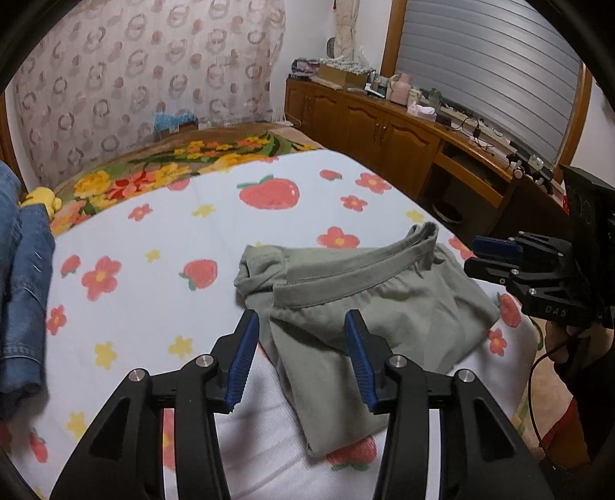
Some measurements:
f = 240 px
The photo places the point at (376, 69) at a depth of 1373 millimeters.
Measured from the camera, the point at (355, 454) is 118 millimeters away.
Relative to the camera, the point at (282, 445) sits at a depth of 121 millimeters.
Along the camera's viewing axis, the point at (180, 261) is 210 millimeters out.
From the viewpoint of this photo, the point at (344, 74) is 1276 millimeters away.
